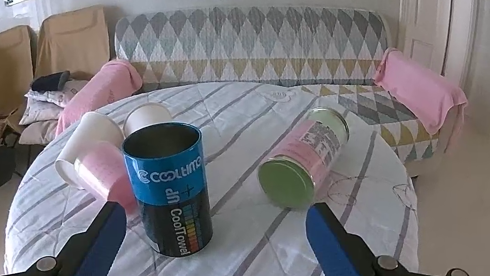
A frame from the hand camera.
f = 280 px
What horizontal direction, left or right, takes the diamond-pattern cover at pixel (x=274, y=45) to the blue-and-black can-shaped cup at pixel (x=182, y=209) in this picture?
left
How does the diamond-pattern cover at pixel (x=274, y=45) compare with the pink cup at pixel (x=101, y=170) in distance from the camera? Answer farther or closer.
farther
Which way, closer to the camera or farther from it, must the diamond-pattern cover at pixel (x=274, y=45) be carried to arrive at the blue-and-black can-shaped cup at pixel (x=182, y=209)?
closer
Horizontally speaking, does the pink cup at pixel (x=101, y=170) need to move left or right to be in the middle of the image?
right
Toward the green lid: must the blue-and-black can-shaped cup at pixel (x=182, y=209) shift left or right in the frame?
right
